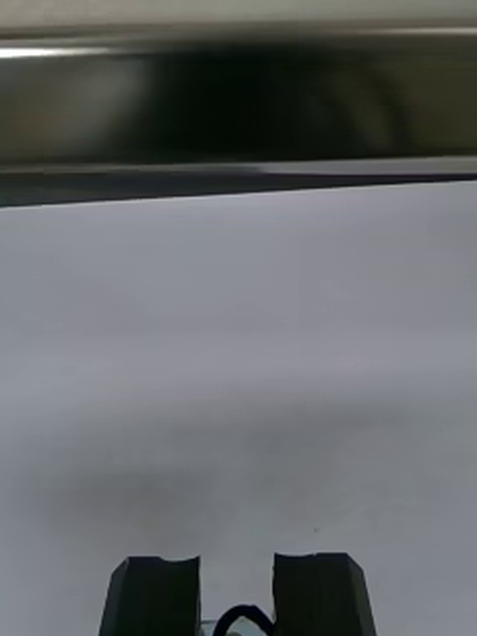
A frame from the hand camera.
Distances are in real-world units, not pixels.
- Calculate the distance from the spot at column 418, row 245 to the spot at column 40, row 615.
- approx. 3.4 inches
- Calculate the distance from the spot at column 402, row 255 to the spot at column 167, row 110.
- approx. 2.0 inches
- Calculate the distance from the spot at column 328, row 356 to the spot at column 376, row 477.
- approx. 1.0 inches
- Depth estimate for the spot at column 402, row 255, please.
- approx. 4.2 inches
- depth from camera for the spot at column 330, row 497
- approx. 5.0 inches
